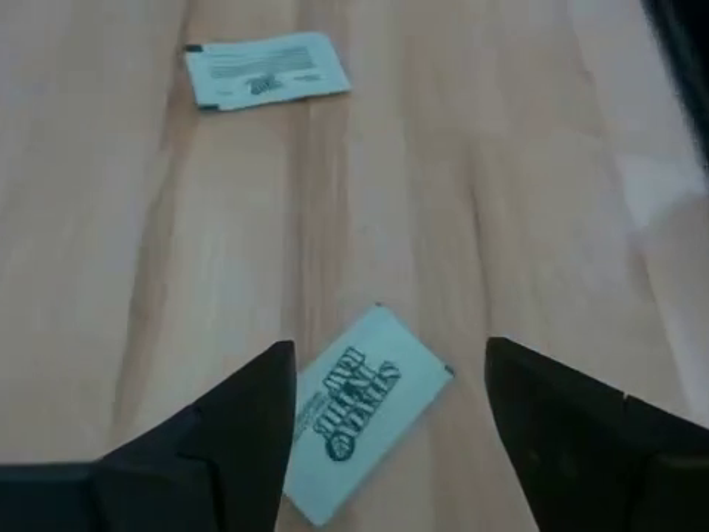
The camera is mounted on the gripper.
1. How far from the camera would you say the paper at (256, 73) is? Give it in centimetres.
Around 19.6 cm
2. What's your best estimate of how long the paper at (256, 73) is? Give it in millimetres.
Around 62 mm
